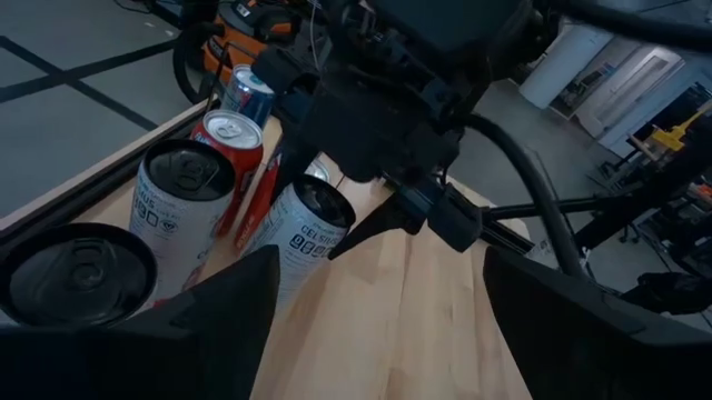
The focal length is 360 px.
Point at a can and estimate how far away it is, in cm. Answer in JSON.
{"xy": [186, 172], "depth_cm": 22.1}
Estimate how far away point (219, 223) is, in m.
0.245
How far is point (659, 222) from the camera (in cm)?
447.7
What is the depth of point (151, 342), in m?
0.046
